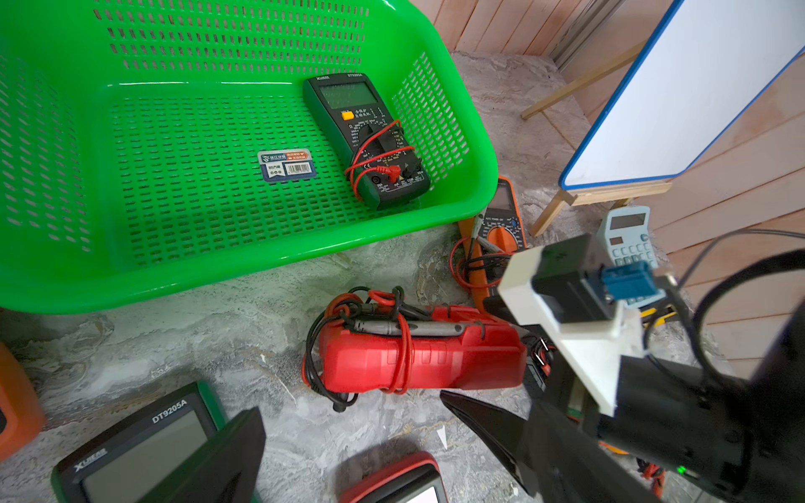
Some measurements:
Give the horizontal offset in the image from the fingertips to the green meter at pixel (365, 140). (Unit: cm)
Left 3.1 cm.

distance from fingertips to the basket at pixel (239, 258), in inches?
5.1 in.

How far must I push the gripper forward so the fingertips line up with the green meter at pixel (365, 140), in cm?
25.6 cm.

